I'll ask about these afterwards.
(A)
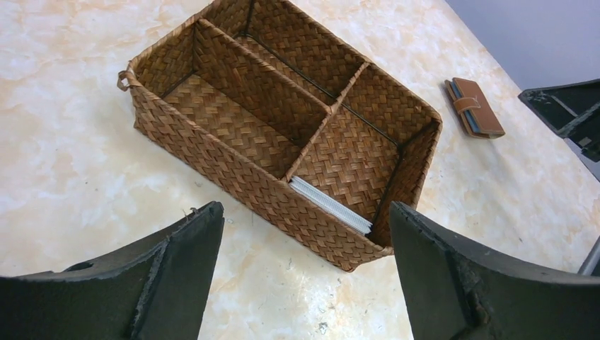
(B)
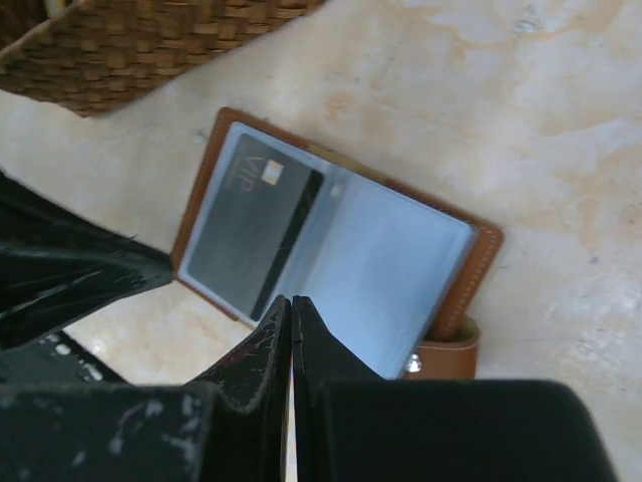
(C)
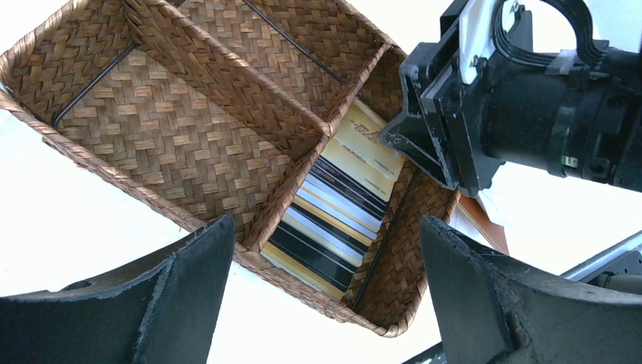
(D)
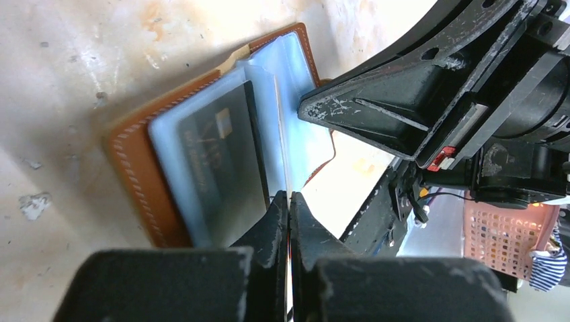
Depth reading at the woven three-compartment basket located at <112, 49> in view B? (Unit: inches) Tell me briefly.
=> Roughly 8.1 inches from the viewpoint.
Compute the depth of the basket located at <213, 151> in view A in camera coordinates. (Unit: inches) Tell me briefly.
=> Estimated at 9.7 inches.
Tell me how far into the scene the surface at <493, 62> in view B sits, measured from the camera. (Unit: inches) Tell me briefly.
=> I'd say 7.4 inches.
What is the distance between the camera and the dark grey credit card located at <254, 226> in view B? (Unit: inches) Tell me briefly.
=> Depth: 8.8 inches.
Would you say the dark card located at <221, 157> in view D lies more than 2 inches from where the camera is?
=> Yes.
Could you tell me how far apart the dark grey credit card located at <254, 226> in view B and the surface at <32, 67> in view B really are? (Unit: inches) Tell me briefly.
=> I get 5.2 inches.
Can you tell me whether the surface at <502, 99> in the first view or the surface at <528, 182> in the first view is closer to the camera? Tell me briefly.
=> Should be the surface at <528, 182> in the first view.
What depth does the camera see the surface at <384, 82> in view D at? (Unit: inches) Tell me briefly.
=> It's roughly 6.6 inches from the lens.
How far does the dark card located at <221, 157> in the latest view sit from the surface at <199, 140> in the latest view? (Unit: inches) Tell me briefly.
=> About 0.6 inches apart.
